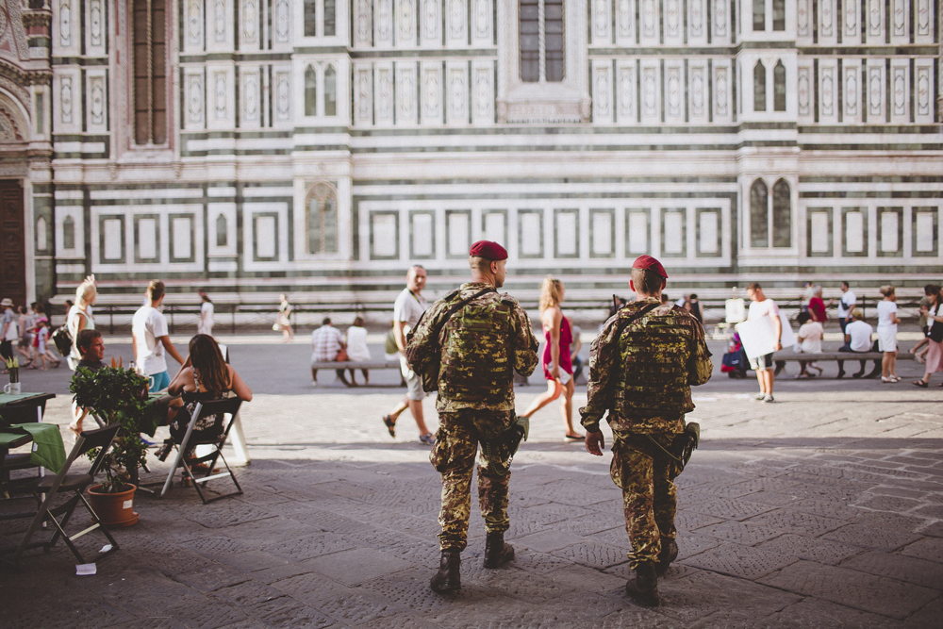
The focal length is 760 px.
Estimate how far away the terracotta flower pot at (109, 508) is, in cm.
459.8
